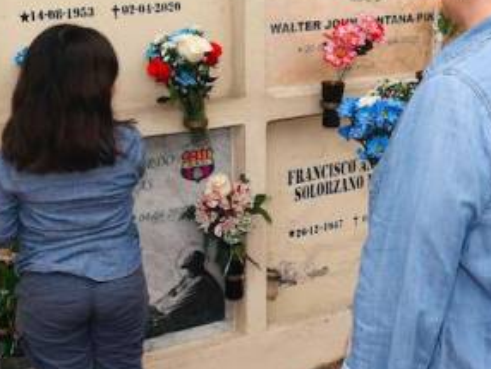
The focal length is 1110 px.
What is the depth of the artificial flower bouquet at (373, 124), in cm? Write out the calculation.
Edges: (414, 77), (368, 170)
Actual size ≈ 28.0 cm
Apparent size = sqrt((414 - 368)^2 + (170 - 77)^2) = 104 px
Distance = focal length * actual size / apparent size = 1110 * 28.0 / 104 = 298.8 cm
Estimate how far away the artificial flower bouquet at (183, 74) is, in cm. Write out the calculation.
Edges: (192, 27), (192, 133)
Actual size ≈ 33.1 cm
Apparent size = 133 - 27 = 106 px
Distance = focal length * actual size / apparent size = 1110 * 33.1 / 106 = 346.6 cm
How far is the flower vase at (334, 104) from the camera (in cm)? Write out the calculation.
Edges: (333, 79), (331, 128)
Actual size ≈ 17.6 cm
Apparent size = sqrt((333 - 331)^2 + (128 - 79)^2) = 49 px
Distance = focal length * actual size / apparent size = 1110 * 17.6 / 49 = 398.7 cm
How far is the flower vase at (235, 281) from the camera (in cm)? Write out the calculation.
Edges: (234, 257), (233, 301)
Actual size ≈ 15.3 cm
Apparent size = sqrt((234 - 233)^2 + (301 - 257)^2) = 44 px
Distance = focal length * actual size / apparent size = 1110 * 15.3 / 44 = 386.0 cm
